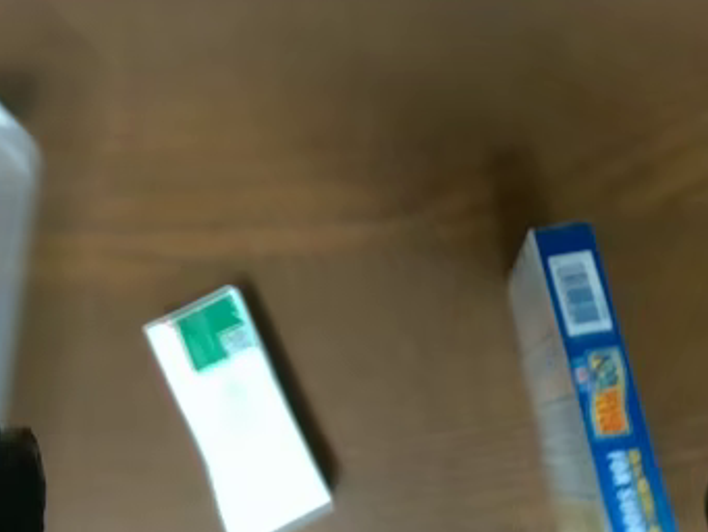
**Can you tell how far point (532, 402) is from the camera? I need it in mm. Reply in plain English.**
362 millimetres from the camera.

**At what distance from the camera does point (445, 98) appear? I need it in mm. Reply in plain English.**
Its depth is about 415 millimetres.

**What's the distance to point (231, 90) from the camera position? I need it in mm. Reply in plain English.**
About 424 millimetres.

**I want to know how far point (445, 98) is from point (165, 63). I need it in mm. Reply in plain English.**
approx 181 millimetres

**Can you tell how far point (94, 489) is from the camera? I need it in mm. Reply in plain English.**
361 millimetres, roughly.

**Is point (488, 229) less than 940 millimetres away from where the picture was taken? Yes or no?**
yes

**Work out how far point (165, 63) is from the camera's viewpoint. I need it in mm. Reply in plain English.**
It's roughly 431 millimetres from the lens.

